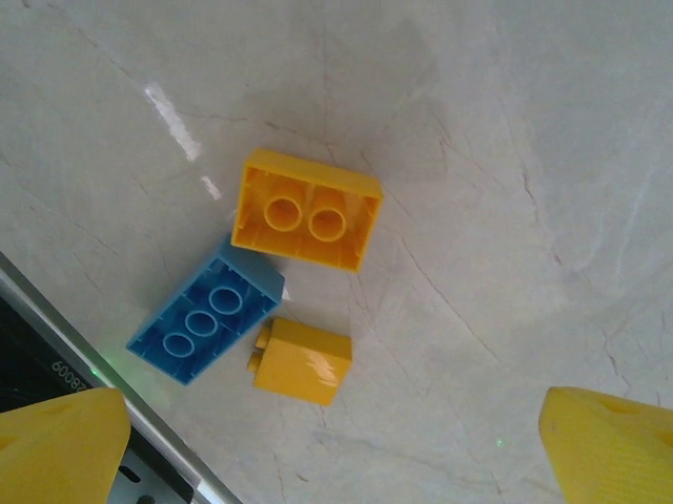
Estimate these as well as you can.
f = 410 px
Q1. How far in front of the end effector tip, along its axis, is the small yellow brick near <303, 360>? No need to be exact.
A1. 3 inches

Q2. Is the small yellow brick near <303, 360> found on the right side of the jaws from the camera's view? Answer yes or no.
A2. no

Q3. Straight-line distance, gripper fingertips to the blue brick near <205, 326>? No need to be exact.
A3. 4 inches

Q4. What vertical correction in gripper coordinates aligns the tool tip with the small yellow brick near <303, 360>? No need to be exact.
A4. down by 2 inches

